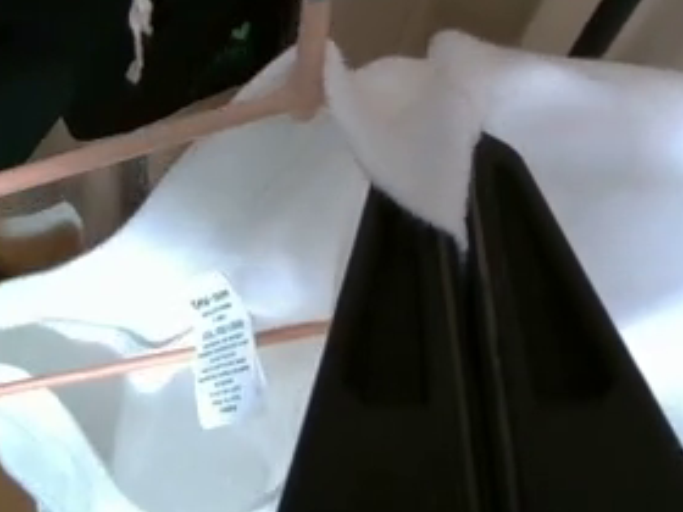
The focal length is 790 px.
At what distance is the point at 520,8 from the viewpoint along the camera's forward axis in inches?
27.52

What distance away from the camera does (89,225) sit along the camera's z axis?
1268 millimetres

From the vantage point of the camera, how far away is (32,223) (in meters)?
1.29

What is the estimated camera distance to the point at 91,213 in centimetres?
121.9

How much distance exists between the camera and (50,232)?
4.349 feet
